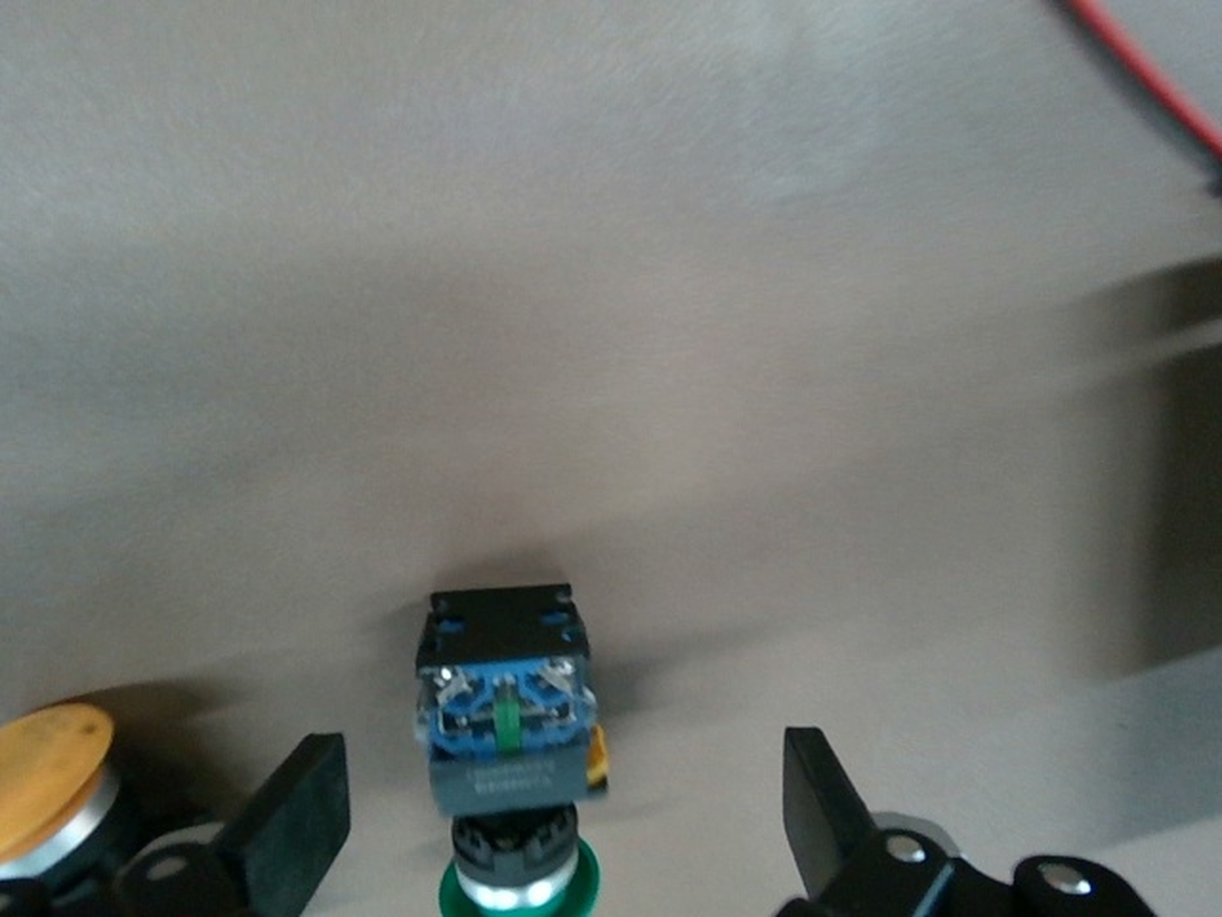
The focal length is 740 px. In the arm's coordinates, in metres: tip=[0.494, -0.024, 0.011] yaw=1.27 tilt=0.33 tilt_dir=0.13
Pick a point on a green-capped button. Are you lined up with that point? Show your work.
Green-capped button: pixel (505, 746)
Where the gripper would land: (570, 746)
Error right in the image ≈ -0.014 m
Error up in the image ≈ 0.007 m
Image right, in the arm's axes = (cos(yaw), sin(yaw)) = (cos(1.27), sin(1.27)) = (0.296, 0.955)
Image up, in the arm's axes = (-sin(yaw), cos(yaw)) = (-0.955, 0.296)
Move = error right × image right + error up × image up = -0.014 × (0.296, 0.955) + 0.007 × (-0.955, 0.296) = (-0.011, -0.011) m
Goal = tip + move = (0.494, -0.024) + (-0.011, -0.011) = (0.483, -0.035) m
Length of the move = √((-0.011)² + (-0.011)²) = 0.016 m
Lined up (within 0.02 m)? 0.016 < 0.02, so yes
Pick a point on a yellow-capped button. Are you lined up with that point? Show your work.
Yellow-capped button: pixel (54, 780)
Where the gripper would land: (570, 746)
Error right in the image ≈ -0.102 m
Error up in the image ≈ 0.010 m (measured parallel to the ground, though from here the point appears below the landing spot)
Image right, in the arm's axes = (cos(yaw), sin(yaw)) = (cos(1.27), sin(1.27)) = (0.296, 0.955)
Image up, in the arm's axes = (-sin(yaw), cos(yaw)) = (-0.955, 0.296)
Move = error right × image right + error up × image up = -0.102 × (0.296, 0.955) + 0.010 × (-0.955, 0.296) = (-0.040, -0.094) m
Goal = tip + move = (0.494, -0.024) + (-0.040, -0.094) = (0.454, -0.118) m
Length of the move = √((-0.040)² + (-0.094)²) = 0.102 m
Lined up (within 0.02 m)? 0.102 ≥ 0.02, so no
